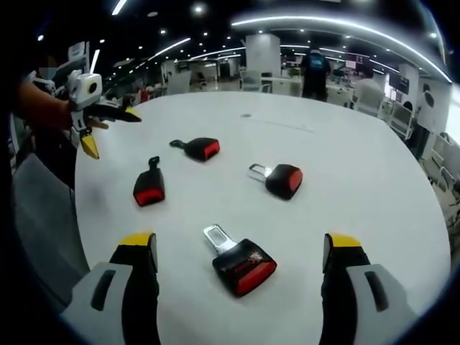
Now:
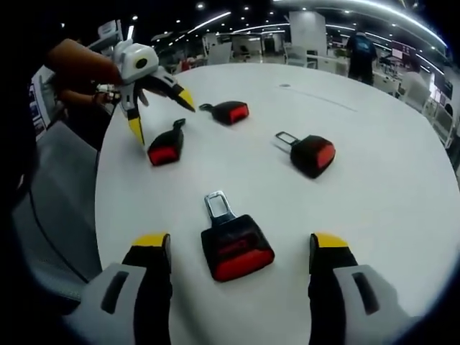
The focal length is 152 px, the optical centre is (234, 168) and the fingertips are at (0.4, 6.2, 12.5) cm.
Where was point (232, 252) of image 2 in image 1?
[245, 269]
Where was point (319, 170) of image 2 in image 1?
[292, 193]
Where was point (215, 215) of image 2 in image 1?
[217, 245]
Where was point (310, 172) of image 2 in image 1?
[285, 195]
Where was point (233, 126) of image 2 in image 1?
[207, 161]
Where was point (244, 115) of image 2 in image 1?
[216, 150]
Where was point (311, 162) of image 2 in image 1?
[285, 187]
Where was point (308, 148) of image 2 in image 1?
[280, 176]
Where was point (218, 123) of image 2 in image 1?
[193, 160]
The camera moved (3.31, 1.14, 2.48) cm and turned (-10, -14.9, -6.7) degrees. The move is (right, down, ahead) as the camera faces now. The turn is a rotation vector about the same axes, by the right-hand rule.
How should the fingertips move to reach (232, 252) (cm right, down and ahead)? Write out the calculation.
Match in image 1: (245, 269)
Lens distortion: noticeable, but triangulation still works here
Corrected for the turn = (245, 269) rotated by (10, 14.9, 6.7) degrees = (273, 240)
Parallax in x = 273 - 232 = 41 px
Pixels from centre = 273 - 234 = 39 px
Depth = (focal length × move right - pixels from centre × move ahead) / parallax = (152 × 3.31 - 39 × 2.48) / 41 = (503.12 - 96.72) / 41 = 406.4 / 41 = 9.9 cm
Right of the camera ≈ -0.2 cm
Down from the camera ≈ 6.1 cm
Offset = (right, down, depth) - fingertips = (-0.2, 6.1, 9.9) - (0.4, 6.2, 12.5) = (-0.6, -0.1, -2.6) cm
Between the fingers? maybe
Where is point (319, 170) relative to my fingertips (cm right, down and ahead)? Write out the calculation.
Match in image 1: (292, 193)
Lens distortion: too large to triangulate
Depth by eye ≈ 15.8 cm
Right of the camera ≈ 9.9 cm
Down from the camera ≈ 0.2 cm
Offset = (right, down, depth) - fingertips = (9.9, 0.2, 15.8) - (0.4, 6.2, 12.5) = (9.5, -6.0, 3.3) cm
Between the fingers? no
